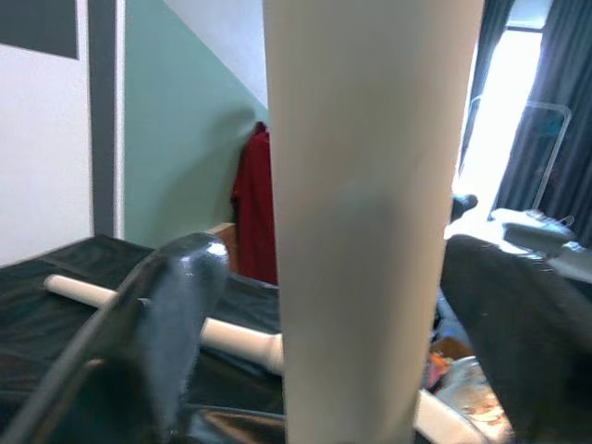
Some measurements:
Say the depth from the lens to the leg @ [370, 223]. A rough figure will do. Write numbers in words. seventy-two millimetres
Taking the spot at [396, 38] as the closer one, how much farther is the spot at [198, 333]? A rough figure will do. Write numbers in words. twenty-two millimetres
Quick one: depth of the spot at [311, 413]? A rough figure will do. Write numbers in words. eighty-seven millimetres
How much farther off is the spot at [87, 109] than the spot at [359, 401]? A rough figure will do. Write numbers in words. six hundred forty-two millimetres
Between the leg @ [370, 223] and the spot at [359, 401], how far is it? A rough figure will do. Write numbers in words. forty-one millimetres
